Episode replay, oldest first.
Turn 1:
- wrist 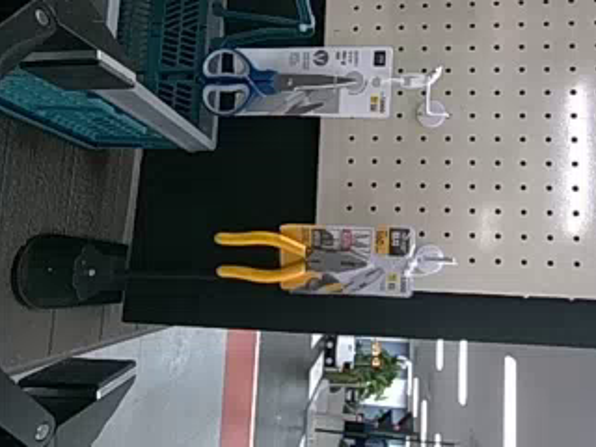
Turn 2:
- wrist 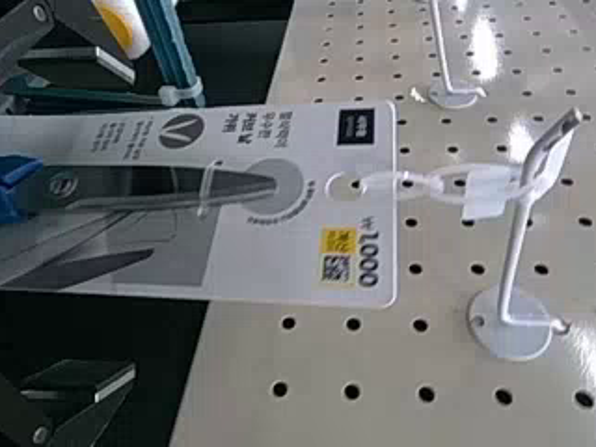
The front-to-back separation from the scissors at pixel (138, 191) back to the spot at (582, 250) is 5cm.
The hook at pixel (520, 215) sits 12cm from the camera.
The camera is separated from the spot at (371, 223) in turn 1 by 48cm.
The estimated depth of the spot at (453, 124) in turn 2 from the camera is 26cm.
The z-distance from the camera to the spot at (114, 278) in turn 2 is 12cm.
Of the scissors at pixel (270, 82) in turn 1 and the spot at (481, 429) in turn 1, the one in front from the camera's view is the scissors at pixel (270, 82) in turn 1.
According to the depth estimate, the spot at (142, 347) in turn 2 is 21cm from the camera.
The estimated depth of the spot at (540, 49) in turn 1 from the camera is 46cm.
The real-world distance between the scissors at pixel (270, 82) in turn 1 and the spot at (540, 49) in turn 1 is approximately 33cm.
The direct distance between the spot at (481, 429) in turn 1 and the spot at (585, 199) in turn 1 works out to 273cm.
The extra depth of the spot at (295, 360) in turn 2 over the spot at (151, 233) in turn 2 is 5cm.
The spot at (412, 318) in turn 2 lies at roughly 17cm from the camera.
